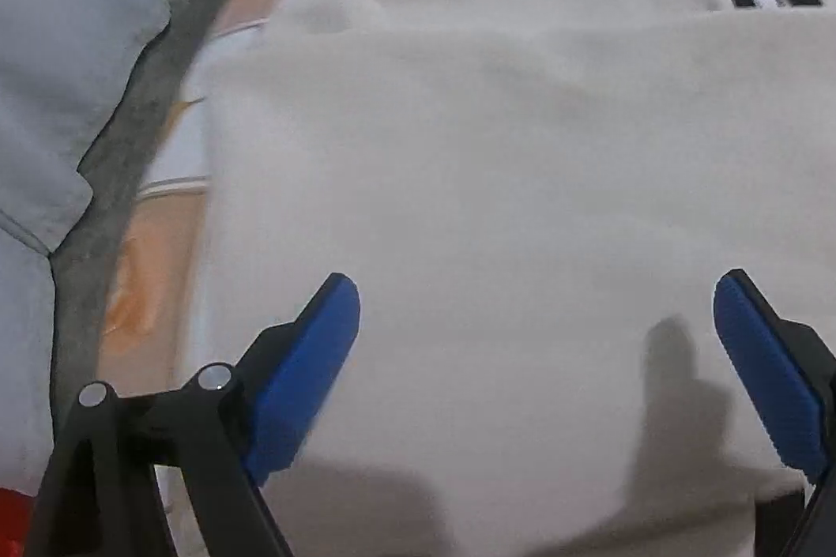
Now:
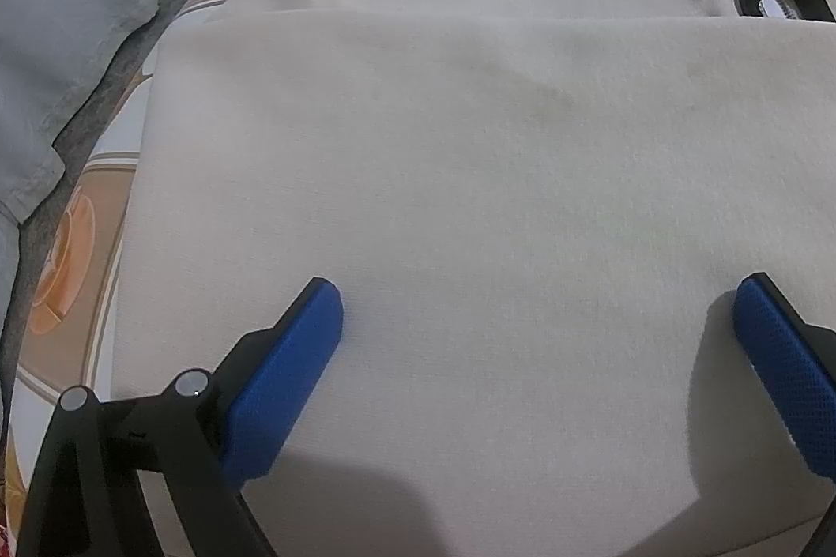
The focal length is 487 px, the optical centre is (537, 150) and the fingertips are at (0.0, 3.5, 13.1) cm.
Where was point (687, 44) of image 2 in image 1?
[690, 38]
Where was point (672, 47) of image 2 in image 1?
[678, 42]
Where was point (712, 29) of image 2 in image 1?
[711, 23]
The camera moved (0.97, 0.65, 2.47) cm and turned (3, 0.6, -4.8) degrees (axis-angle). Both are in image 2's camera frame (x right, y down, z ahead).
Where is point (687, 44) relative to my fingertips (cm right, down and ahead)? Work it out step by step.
Match in image 1: (690, 38)
Lens distortion: small
Corrected for the turn = (690, 38) rotated by (-3, -0.6, 4.8) degrees = (691, 78)
Parallax in y = 78 - 44 = 34 px
Pixels from centre = 78 - 150 = -72 px
Depth = (focal length × move down - pixels from centre × move ahead) / parallax = (487 × 0.65 - (-72) × 2.47) / 34 = (316.55 - (-177.84)) / 34 = 494.39 / 34 = 14.5 cm
Right of the camera ≈ 4.7 cm
Down from the camera ≈ -3.3 cm
Offset = (right, down, depth) - fingertips = (4.7, -3.3, 14.5) - (0.0, 3.5, 13.1) = (4.7, -6.8, 1.4) cm
If I closed now, would that point be between the fingertips? no
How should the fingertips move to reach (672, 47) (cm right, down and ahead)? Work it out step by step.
Match in image 1: (678, 42)
Lens distortion: small
Corrected for the turn = (678, 42) rotated by (-3, -0.6, 4.8) degrees = (679, 80)
Parallax in y = 80 - 47 = 33 px
Pixels from centre = 80 - 150 = -70 px
Depth = (focal length × move down - pixels from centre × move ahead) / parallax = (487 × 0.65 - (-70) × 2.47) / 33 = (316.55 - (-172.9)) / 33 = 489.45 / 33 = 14.8 cm
Right of the camera ≈ 4.3 cm
Down from the camera ≈ -3.2 cm
Offset = (right, down, depth) - fingertips = (4.3, -3.2, 14.8) - (0.0, 3.5, 13.1) = (4.3, -6.7, 1.7) cm
If I closed now, would that point be between the fingertips? no
